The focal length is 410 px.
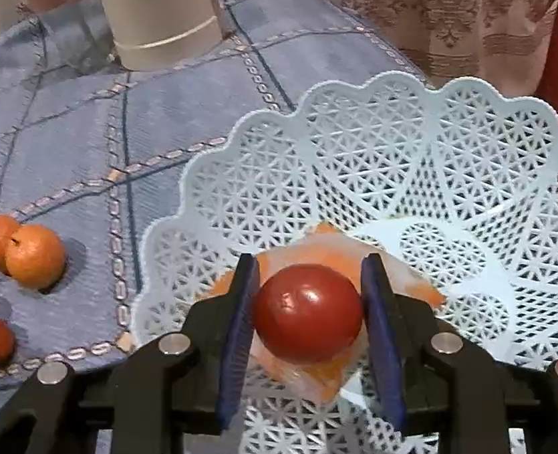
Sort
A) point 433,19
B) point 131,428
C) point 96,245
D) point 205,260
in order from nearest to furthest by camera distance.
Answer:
1. point 131,428
2. point 205,260
3. point 96,245
4. point 433,19

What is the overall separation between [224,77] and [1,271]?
24.0cm

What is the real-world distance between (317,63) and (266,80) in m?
0.048

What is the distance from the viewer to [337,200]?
222mm

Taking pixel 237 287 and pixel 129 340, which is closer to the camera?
pixel 237 287

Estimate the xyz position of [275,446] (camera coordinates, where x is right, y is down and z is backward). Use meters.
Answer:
(-0.002, 0.080, -0.134)

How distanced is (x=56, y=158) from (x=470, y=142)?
1.009 feet

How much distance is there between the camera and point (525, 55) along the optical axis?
75.1 cm

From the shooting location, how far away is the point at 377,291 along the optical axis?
0.100 m

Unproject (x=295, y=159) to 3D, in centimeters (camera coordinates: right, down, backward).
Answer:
(0.9, -3.6, -21.7)

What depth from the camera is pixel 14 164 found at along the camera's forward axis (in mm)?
310

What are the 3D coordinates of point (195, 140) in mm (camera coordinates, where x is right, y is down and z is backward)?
(-60, -61, -286)

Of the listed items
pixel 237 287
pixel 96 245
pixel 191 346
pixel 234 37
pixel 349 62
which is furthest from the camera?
pixel 234 37

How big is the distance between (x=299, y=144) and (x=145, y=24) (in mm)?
242

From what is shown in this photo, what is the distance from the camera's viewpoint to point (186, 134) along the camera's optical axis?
0.291m

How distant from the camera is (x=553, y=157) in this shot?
6.77 inches

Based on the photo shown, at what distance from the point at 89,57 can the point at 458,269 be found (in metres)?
0.450

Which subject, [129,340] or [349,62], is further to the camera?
[349,62]

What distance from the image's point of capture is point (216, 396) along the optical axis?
7.2cm

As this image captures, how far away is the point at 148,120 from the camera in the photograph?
30.9cm

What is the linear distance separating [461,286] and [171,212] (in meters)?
0.171

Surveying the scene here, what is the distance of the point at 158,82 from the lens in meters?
0.346

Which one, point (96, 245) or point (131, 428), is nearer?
point (131, 428)
